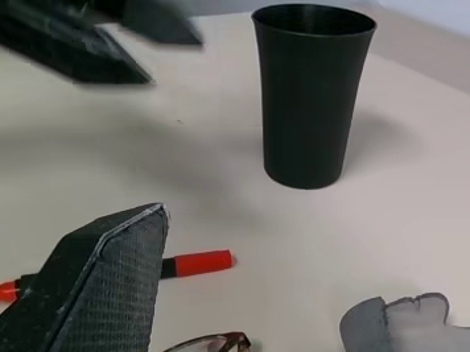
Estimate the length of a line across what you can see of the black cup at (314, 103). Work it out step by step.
Physical size ≈ 13.0 cm
Edges: (314, 5), (314, 187)
Apparent size = 187 - 5 = 182 px
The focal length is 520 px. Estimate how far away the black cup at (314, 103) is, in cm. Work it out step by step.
Depth = focal length × physical size / apparent size = 520 × 13.0 / 182 = 37.1 cm
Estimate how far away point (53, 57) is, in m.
0.216
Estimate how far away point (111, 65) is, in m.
0.208
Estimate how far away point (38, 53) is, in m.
0.222
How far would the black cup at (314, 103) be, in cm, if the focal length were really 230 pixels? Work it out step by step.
Depth = focal length × physical size / apparent size = 230 × 13.0 / 182 = 16.4 cm
